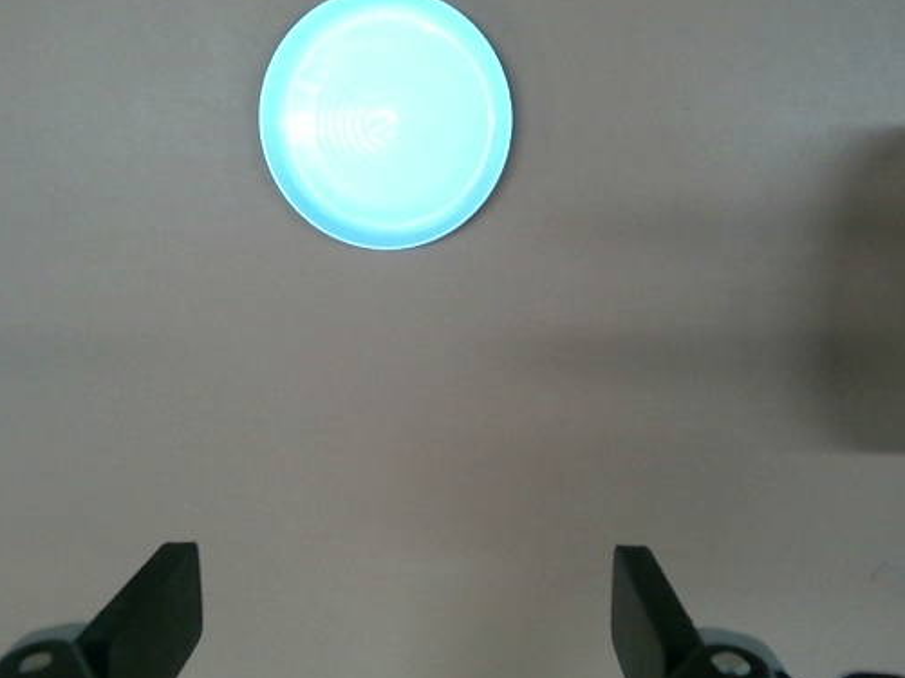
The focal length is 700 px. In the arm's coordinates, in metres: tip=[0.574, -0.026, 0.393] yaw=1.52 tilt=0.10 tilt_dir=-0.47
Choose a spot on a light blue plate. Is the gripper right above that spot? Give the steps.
Light blue plate: pixel (385, 105)
Going straight down, the gripper lands at: (458, 307)
Offset right in the image ~ -0.051 m
Offset up in the image ~ 0.154 m
Image right, in the arm's axes = (cos(yaw), sin(yaw)) = (cos(1.52), sin(1.52)) = (0.051, 0.999)
Image up, in the arm's axes = (-sin(yaw), cos(yaw)) = (-0.999, 0.051)
Move = offset right * image right + offset up * image up = -0.051 * (0.051, 0.999) + 0.154 * (-0.999, 0.051) = (-0.156, -0.043) m
Goal = tip + move = (0.574, -0.026) + (-0.156, -0.043) = (0.418, -0.069) m
Length of the move = sqrt((-0.156)**2 + (-0.043)**2) = 0.162 m
Lined up (within 0.02 m)? 0.162 >= 0.02, so no
